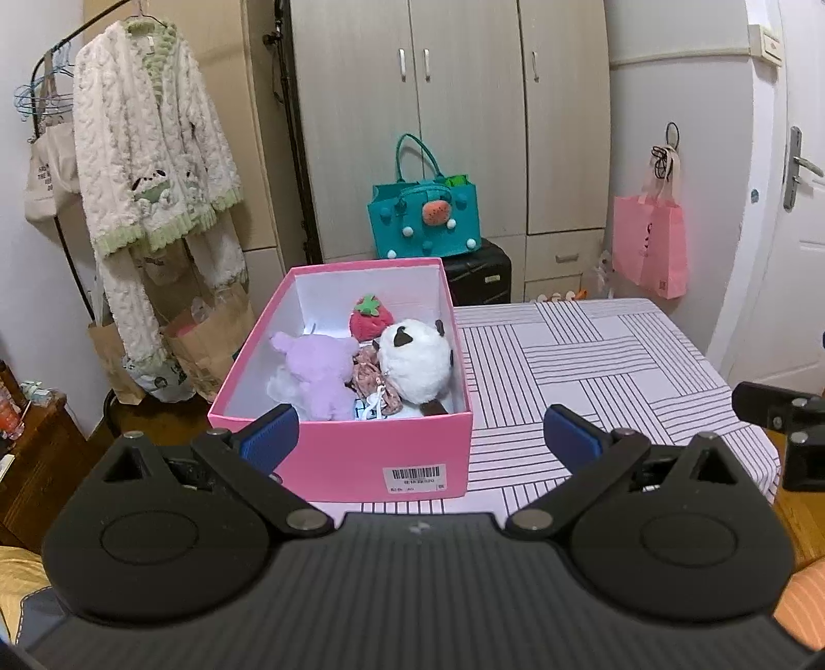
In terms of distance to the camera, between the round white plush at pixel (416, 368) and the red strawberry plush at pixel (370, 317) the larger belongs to the red strawberry plush.
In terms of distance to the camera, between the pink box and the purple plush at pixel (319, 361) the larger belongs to the purple plush.
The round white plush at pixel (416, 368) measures 82 mm across.
